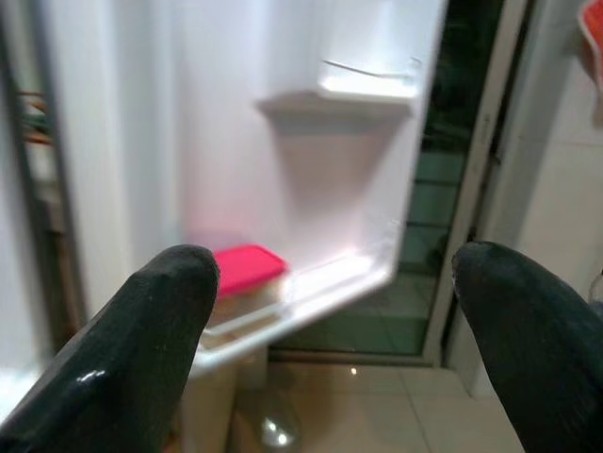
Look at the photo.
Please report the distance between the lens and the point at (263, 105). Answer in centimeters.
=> Approximately 34.0 cm.
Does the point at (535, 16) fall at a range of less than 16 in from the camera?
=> No.
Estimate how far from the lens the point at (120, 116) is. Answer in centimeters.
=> Approximately 26.9 cm.
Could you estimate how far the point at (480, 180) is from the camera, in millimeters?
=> Approximately 1014 mm.
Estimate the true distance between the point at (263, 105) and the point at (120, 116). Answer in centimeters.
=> Approximately 12.1 cm.
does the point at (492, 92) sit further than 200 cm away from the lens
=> No.
